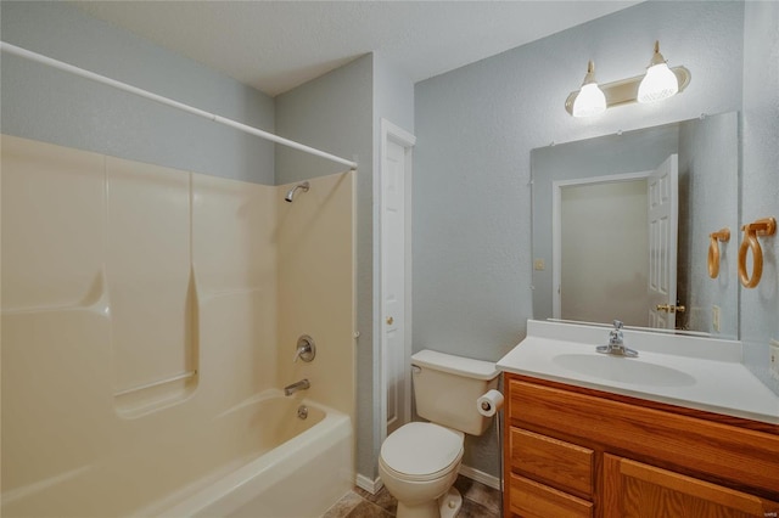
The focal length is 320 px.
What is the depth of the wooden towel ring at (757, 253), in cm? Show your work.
Edge pixels: (768, 217), (745, 288)
Actual span ≈ 23.9 cm
Span in pixels = √((768 − 745)² + (288 − 217)²) = 75 px
Depth = focal length × actual span / span in pixels = 320 × 23.9 / 75 = 102.0 cm
